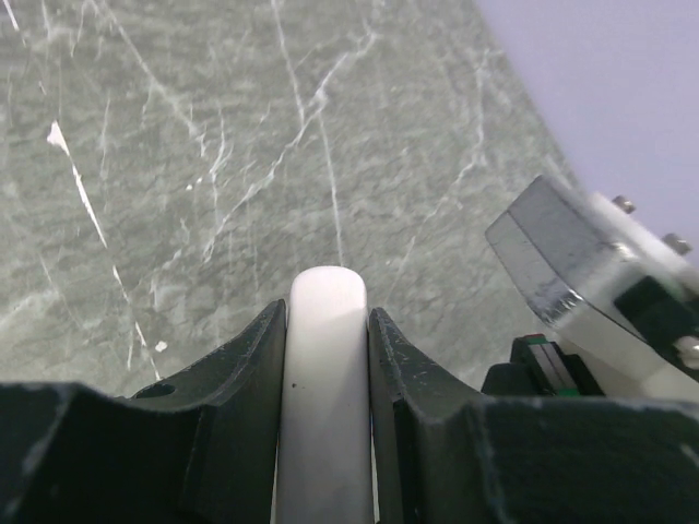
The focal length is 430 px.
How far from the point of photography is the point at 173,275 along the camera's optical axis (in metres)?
0.29

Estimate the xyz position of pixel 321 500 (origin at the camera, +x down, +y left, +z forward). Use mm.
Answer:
(64, 7, 115)

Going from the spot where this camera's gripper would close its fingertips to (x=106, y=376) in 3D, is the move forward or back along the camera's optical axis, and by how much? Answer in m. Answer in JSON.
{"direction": "forward", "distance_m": 0.106}

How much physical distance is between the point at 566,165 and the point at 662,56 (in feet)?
0.54

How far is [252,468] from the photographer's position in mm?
81

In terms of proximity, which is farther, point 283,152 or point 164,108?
point 283,152

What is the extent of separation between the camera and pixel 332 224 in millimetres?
375

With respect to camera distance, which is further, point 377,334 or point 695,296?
point 377,334

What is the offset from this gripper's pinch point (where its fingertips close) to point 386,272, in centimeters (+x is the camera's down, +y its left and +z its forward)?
(-1.1, -4.0, 23.5)

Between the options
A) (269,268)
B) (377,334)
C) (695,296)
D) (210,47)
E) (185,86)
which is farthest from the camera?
(210,47)

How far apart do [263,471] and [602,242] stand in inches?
3.37

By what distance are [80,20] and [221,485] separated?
395 millimetres

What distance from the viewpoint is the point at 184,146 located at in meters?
0.33

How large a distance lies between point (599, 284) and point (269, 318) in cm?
8.5

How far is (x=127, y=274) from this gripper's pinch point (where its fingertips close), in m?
0.19

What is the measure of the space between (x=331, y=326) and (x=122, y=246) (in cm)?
21.1

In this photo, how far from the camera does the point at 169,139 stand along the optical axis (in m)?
0.33

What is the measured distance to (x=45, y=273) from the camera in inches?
10.20

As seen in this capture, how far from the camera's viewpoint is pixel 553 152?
60.5cm

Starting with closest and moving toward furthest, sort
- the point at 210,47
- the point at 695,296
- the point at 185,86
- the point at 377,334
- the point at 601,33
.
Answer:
the point at 695,296
the point at 377,334
the point at 185,86
the point at 210,47
the point at 601,33

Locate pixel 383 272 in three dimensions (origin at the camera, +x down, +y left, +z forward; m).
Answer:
(0.007, -0.032, 0.384)

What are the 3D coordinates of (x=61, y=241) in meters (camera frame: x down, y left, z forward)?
(-0.015, 0.182, 0.269)

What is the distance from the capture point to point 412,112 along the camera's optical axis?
0.48 m

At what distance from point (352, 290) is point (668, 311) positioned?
89 mm

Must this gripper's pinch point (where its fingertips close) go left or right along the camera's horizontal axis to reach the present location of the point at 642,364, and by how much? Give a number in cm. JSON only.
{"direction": "right", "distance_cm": 7.2}

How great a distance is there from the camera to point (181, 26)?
0.37 metres

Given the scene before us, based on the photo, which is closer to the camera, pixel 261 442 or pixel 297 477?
pixel 261 442
